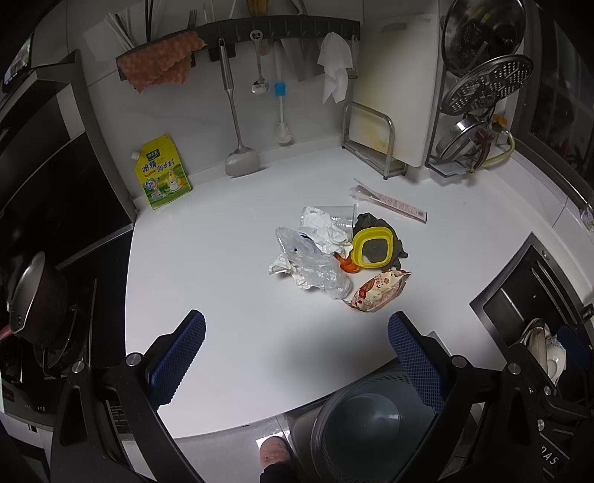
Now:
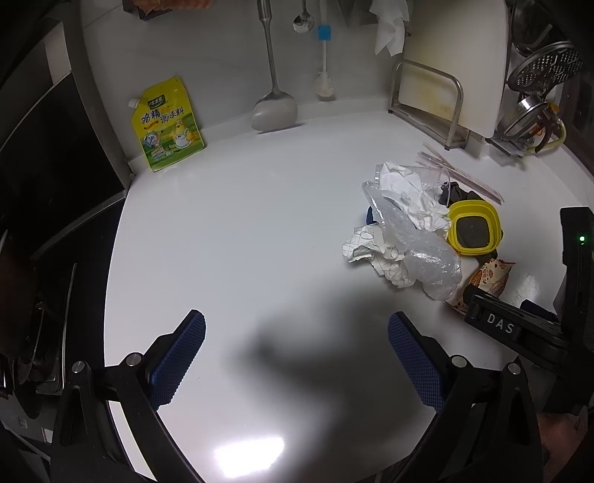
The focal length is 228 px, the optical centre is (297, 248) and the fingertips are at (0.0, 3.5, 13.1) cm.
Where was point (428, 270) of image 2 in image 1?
[313, 278]
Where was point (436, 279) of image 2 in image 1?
[320, 284]
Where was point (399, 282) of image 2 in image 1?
[304, 286]
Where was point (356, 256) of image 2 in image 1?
[275, 271]
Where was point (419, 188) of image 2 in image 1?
[329, 223]
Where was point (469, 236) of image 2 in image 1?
[371, 254]
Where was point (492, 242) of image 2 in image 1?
[388, 257]
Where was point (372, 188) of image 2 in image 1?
[282, 230]
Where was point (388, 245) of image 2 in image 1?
[294, 264]
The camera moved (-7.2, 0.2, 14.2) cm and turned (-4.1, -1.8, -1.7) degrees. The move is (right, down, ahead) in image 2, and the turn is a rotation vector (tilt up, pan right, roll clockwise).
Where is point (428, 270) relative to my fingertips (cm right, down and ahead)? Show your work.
In image 1: (313, 278)
Lens distortion: too large to triangulate
Depth ~ 15.8 cm
Right of the camera ~ 10.3 cm
Down from the camera ~ 1.7 cm
Offset = (right, down, depth) - fingertips = (10.3, 1.7, 15.8) - (0.0, 3.5, 13.1) = (10.3, -1.8, 2.7) cm
Would closing now pinch that exact spot? no
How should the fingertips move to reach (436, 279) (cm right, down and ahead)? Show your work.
In image 1: (320, 284)
Lens distortion: too large to triangulate
Depth ~ 15.7 cm
Right of the camera ~ 11.2 cm
Down from the camera ~ 2.5 cm
Offset = (right, down, depth) - fingertips = (11.2, 2.5, 15.7) - (0.0, 3.5, 13.1) = (11.2, -1.0, 2.6) cm
Would closing now pinch that exact spot? no
